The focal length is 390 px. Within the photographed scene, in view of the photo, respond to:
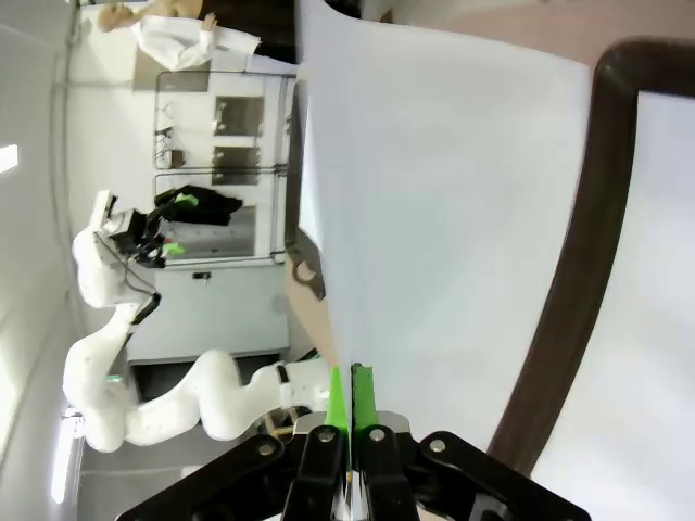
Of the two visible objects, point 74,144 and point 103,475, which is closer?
point 103,475

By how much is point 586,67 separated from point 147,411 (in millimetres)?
1081

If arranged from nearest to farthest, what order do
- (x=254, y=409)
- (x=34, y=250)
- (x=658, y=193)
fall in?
(x=658, y=193) < (x=254, y=409) < (x=34, y=250)

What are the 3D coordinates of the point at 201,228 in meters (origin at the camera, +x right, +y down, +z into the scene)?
(-1.606, -0.451, 4.046)

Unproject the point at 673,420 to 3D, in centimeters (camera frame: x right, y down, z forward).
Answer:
(18.8, 8.7, 15.8)

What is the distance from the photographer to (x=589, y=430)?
21.8cm

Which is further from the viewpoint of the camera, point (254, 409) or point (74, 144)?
point (74, 144)

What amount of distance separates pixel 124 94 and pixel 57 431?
3.401 metres

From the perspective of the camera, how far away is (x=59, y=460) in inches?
101.19

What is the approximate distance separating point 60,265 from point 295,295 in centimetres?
377.0

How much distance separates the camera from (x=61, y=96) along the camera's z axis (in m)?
2.965

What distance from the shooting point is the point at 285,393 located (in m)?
0.915

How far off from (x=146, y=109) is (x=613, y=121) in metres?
4.222

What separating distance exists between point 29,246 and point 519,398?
3874 millimetres

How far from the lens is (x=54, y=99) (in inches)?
113.07

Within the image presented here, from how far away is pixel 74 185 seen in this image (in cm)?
342.5

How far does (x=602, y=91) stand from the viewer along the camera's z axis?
6.97 inches

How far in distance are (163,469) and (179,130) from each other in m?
3.430

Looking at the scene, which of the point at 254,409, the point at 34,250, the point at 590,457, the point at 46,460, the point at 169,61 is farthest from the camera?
the point at 34,250

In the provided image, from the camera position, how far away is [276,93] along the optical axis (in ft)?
12.208

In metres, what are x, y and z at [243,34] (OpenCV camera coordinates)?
(-0.550, -1.232, 1.739)

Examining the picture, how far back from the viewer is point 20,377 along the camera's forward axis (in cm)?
230.8

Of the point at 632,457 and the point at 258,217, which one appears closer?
the point at 632,457
